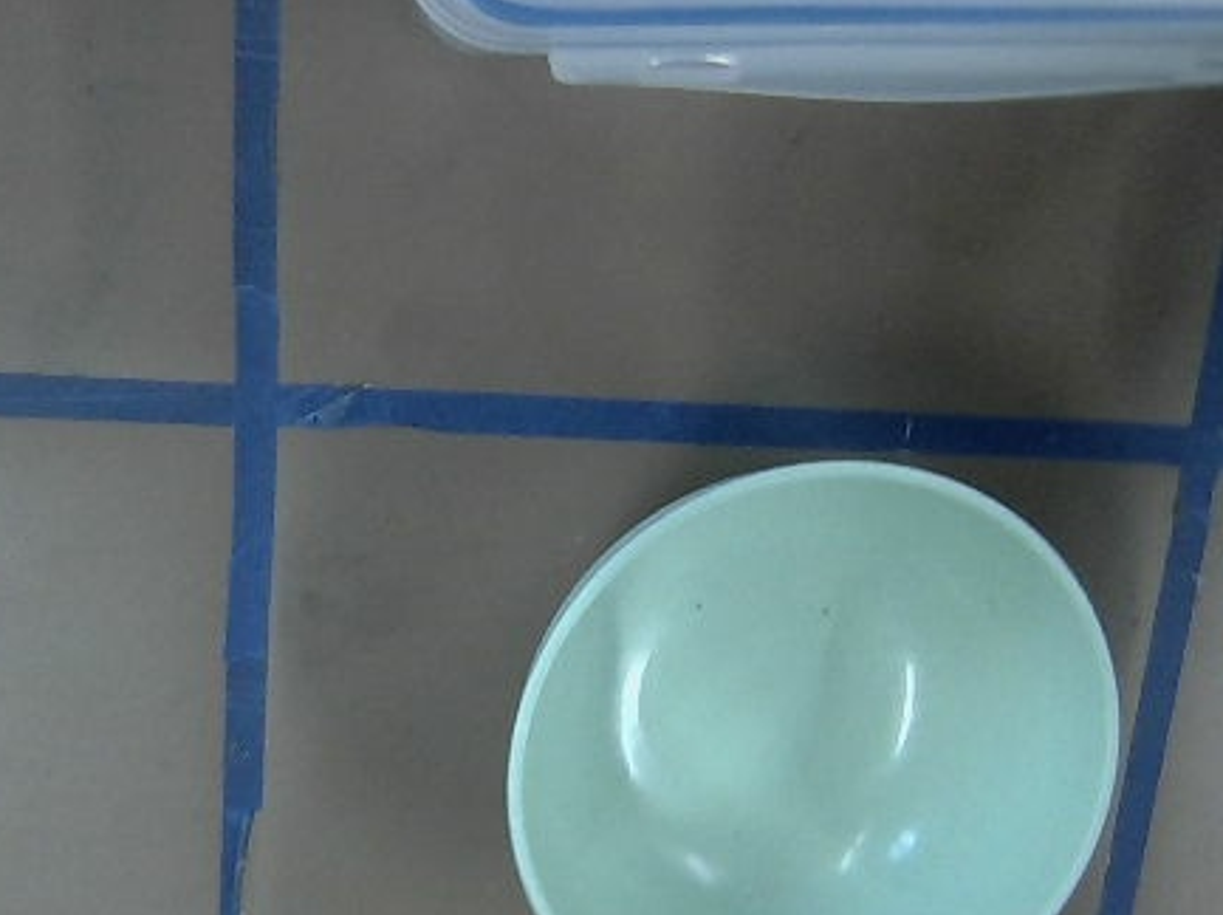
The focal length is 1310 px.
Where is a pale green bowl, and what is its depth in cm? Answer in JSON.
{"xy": [812, 763], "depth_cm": 33.9}
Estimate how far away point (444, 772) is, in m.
0.34
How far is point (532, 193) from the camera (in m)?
0.30
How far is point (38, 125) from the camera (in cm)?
29.1
